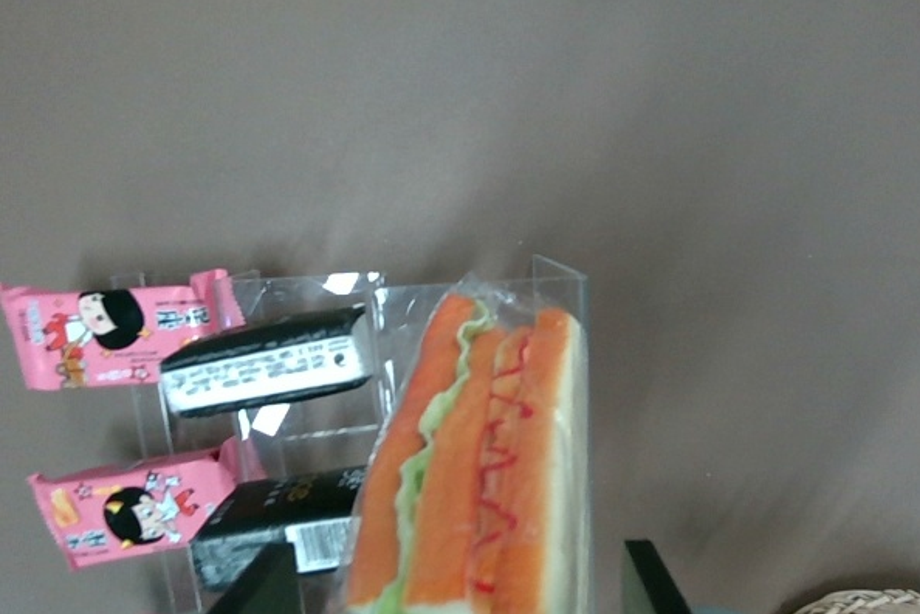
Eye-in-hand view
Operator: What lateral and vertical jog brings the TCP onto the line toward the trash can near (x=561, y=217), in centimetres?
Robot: Not in this picture.
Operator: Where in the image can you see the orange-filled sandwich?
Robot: (x=471, y=484)
